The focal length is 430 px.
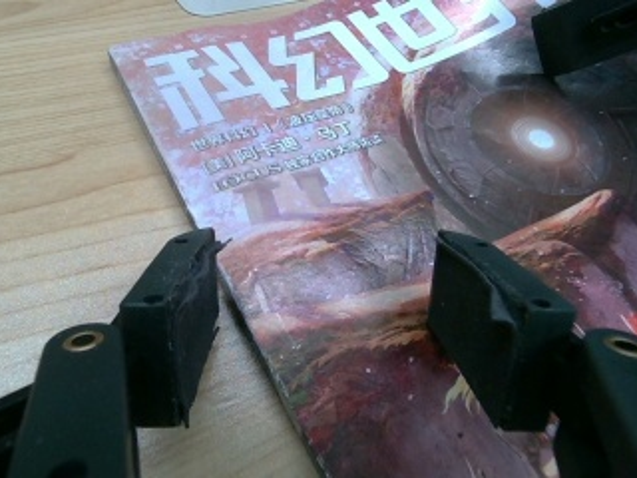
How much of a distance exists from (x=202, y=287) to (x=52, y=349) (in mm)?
29

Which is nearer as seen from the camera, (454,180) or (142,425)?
(142,425)

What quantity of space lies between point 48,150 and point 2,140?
0.048 feet

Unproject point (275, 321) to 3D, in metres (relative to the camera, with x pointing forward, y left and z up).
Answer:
(0.106, 0.011, -0.020)

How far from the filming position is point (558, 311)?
0.067 metres

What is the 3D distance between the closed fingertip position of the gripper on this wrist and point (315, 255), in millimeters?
7

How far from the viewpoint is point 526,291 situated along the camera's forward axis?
0.238 ft

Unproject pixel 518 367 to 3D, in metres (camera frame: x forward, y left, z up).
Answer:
(0.069, -0.031, -0.020)

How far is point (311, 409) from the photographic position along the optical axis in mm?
94

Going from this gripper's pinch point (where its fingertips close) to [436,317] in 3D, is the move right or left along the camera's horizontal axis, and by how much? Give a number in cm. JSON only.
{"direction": "right", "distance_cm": 2.4}

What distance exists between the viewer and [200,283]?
0.267 ft

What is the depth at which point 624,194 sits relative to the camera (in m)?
0.148

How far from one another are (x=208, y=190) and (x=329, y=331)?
5.5 centimetres

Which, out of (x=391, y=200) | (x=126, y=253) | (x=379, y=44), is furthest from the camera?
(x=379, y=44)

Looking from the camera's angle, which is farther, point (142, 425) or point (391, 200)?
point (391, 200)

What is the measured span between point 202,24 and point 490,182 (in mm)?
135

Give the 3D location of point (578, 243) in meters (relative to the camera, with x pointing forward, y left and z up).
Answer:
(0.135, -0.077, -0.001)

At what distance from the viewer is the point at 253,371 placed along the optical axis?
100 mm

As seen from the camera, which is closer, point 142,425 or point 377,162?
point 142,425

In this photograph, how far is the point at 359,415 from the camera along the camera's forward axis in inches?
3.74

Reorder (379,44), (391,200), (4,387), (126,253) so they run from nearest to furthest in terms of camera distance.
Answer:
(4,387) → (126,253) → (391,200) → (379,44)

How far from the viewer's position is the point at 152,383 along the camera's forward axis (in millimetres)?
67

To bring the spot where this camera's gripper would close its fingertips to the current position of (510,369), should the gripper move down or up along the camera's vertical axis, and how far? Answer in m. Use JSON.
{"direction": "down", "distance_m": 0.018}

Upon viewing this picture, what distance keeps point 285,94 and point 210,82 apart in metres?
0.027

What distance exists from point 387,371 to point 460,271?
0.105 feet

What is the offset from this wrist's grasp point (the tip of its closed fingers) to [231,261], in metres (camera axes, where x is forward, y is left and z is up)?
(0.003, 0.024, -0.004)

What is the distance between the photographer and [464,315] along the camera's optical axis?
83 mm
